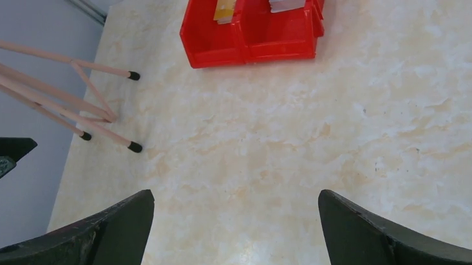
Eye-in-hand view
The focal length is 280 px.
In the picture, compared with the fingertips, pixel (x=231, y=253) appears lower.
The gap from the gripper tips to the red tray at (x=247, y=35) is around 0.370 m.
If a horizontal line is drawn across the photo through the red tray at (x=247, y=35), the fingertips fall below it.
